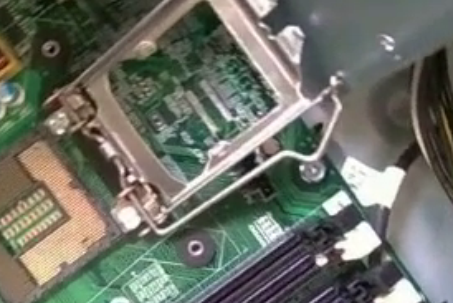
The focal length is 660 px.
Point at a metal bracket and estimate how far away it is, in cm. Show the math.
Position in the image: (86, 105)
Edge pixels: (121, 175), (299, 29)
Span in the image = sqrt((299 - 121)^2 + (175 - 29)^2) = 230 px
Physical span: about 6.6 cm
Distance from the camera = focal length * physical span / span in the image = 660 * 6.6 / 230 = 18.9 cm
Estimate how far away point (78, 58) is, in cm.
19.9
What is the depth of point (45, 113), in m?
0.199
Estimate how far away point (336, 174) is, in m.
0.203
